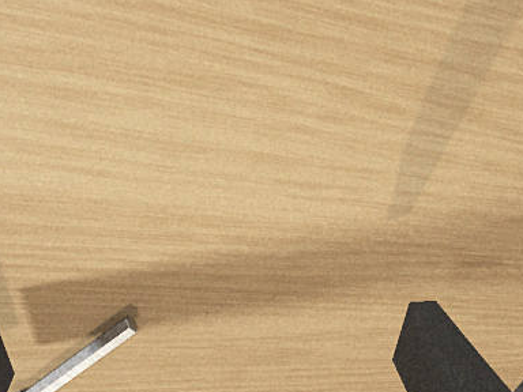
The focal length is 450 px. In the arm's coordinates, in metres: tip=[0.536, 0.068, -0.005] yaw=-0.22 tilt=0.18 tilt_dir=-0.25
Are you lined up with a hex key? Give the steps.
Hex key: pixel (64, 372)
Where the gripper would land: (192, 291)
Error right in the image ≈ -0.040 m
Error up in the image ≈ -0.019 m
Image right, in the arm's axes = (cos(yaw), sin(yaw)) = (cos(-0.22), sin(-0.22)) = (0.976, -0.218)
Image up, in the arm's axes = (-sin(yaw), cos(yaw)) = (0.218, 0.976)
Move = error right × image right + error up × image up = -0.040 × (0.976, -0.218) + (-0.019) × (0.218, 0.976) = (-0.043, -0.010) m
Target = tip + move = (0.536, 0.068) + (-0.043, -0.010) = (0.493, 0.058) m
Distance to move = √((-0.043)² + (-0.010)²) = 0.044 m
Lined up (within 0.02 m)? 0.044 ≥ 0.02, so no
